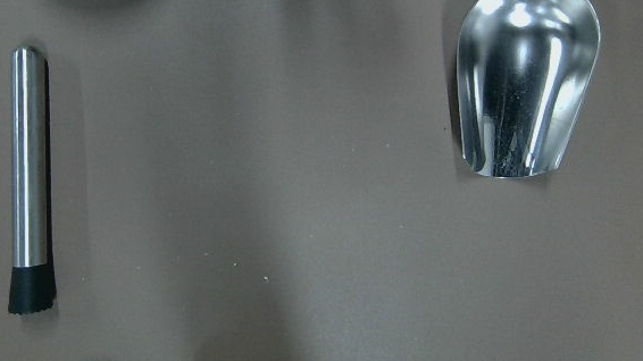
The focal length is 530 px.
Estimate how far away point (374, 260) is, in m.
0.41
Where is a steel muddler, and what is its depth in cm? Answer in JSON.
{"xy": [30, 175], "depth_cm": 40.7}
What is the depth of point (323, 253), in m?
0.41
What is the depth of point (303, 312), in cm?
41.1
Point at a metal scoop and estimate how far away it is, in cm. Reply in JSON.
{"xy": [528, 78], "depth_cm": 37.8}
